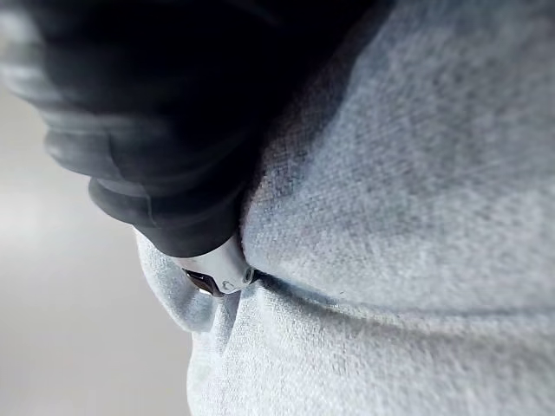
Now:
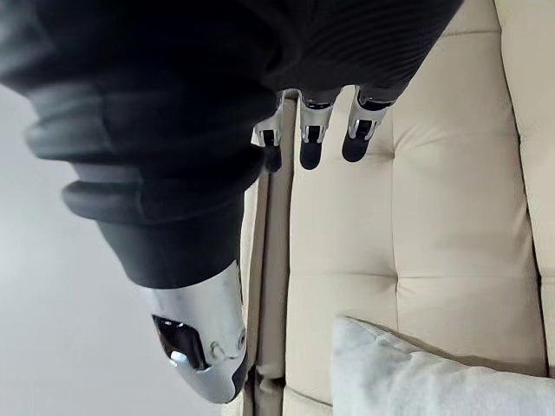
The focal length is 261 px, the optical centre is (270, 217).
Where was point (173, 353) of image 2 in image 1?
on the gripper
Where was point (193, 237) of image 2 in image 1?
on the gripper
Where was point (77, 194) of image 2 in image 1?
on the gripper
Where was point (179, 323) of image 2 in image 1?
on the gripper
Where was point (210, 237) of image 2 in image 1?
on the gripper
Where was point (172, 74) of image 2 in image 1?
on the gripper
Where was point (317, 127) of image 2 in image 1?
moved
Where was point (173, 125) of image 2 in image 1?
on the gripper
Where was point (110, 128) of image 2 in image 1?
on the gripper
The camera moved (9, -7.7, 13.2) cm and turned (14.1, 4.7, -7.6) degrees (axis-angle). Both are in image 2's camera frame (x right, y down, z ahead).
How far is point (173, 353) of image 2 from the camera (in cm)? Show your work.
In image 1: it moves with the camera, so can't triangulate
Estimated depth: about 7.2 cm
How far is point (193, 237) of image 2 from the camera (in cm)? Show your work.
In image 1: it moves with the camera, so can't triangulate
Estimated depth: about 5.9 cm
